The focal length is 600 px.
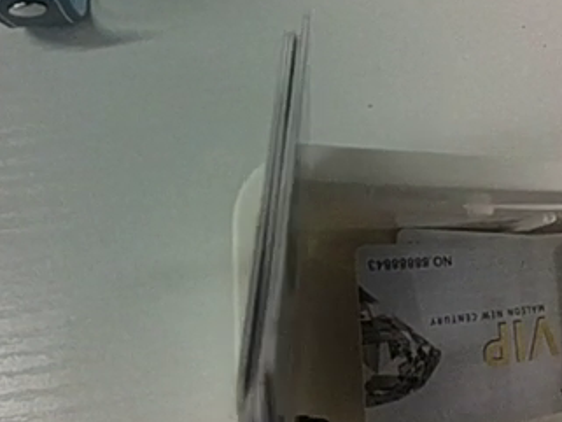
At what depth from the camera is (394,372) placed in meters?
0.151

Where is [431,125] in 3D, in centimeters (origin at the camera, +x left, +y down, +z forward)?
(-5.0, -2.8, 19.2)

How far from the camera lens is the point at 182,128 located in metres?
0.173

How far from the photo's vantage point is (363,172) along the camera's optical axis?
0.175 meters

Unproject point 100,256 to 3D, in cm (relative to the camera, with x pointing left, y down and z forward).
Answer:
(5.0, 1.3, 16.1)

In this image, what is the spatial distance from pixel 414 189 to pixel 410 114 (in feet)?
0.236

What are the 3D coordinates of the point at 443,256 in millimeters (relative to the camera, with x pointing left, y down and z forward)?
(-44, 13, 160)

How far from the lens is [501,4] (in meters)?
0.210

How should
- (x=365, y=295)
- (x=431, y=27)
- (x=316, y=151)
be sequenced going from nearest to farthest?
(x=365, y=295), (x=316, y=151), (x=431, y=27)

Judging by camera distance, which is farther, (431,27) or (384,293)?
(431,27)

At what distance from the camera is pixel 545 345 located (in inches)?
6.38

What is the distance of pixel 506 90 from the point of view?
0.202 meters

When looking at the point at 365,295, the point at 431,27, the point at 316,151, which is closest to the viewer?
the point at 365,295

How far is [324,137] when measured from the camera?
18.2 cm

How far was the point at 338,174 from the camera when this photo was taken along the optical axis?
0.570ft

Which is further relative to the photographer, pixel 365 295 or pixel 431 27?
pixel 431 27

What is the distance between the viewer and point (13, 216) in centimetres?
15.7

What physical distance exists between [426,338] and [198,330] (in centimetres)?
6.2

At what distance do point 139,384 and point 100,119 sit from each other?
7.6cm

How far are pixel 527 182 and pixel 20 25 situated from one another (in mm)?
150

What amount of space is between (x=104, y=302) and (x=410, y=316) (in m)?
0.082

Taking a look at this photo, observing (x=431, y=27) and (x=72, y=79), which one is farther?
(x=431, y=27)

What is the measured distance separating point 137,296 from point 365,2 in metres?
0.121
